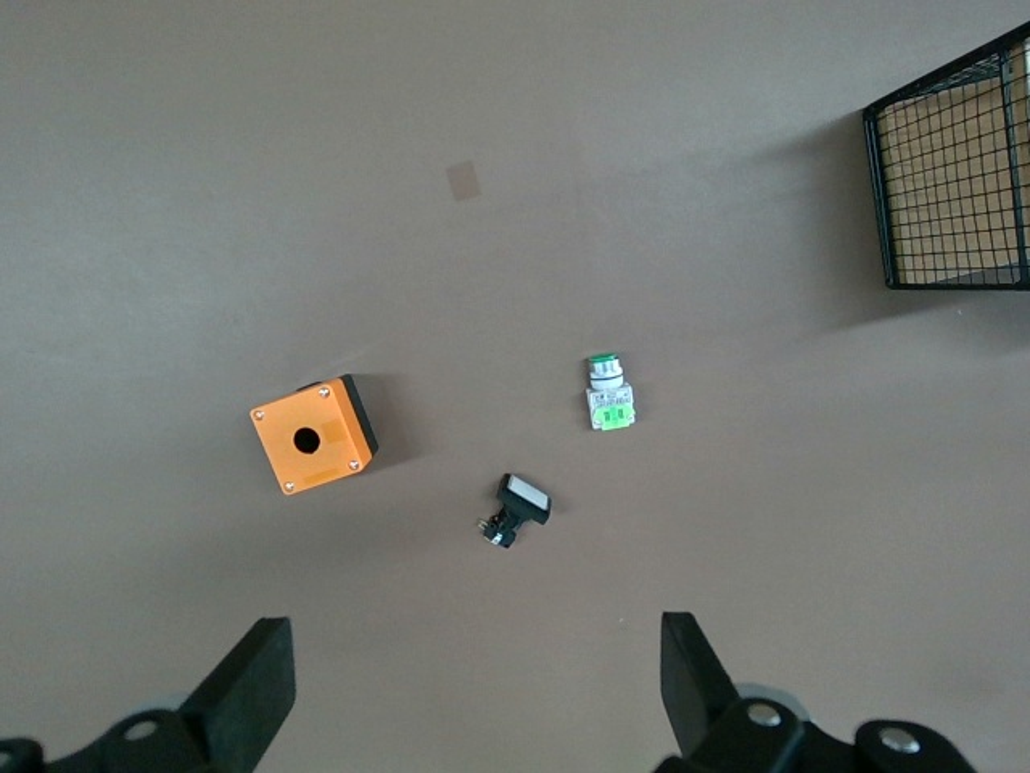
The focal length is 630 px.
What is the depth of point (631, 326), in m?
0.553
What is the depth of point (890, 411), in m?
0.569
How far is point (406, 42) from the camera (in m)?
0.512
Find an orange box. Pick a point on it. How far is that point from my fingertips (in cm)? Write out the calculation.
Where the fingertips would meet: at (480, 629), depth ≈ 16.4 cm
Orange box: at (316, 435), depth ≈ 51.2 cm
Ahead = object depth − fingertip depth = 51.2 − 16.4 = 34.8 cm
Right of the fingertips ≈ -15.7 cm
Down from the fingertips ≈ -2.8 cm
Total distance = √(ahead² + right² + down²) = √(34.8² + (-15.7)² + (-2.8)²) = 38.3 cm
